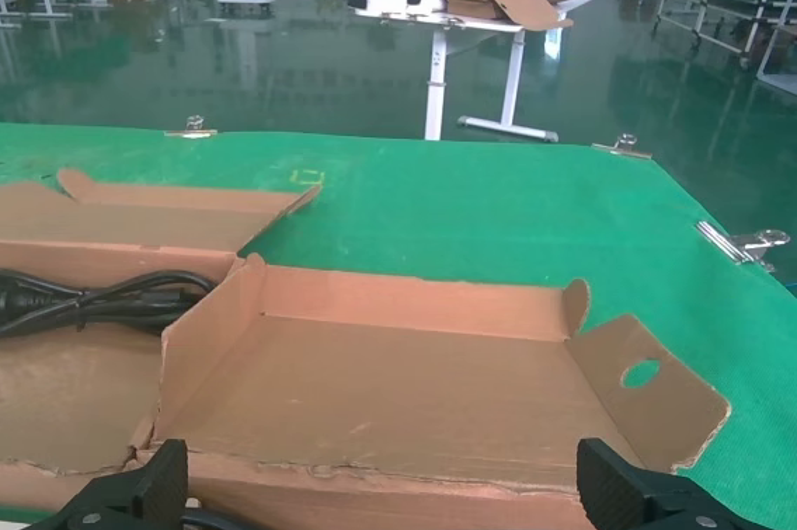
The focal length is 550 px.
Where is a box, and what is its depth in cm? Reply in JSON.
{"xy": [355, 412], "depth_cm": 30.5}
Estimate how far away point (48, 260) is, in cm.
42.4
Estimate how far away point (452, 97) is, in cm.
302.7
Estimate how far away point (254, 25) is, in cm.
463.3
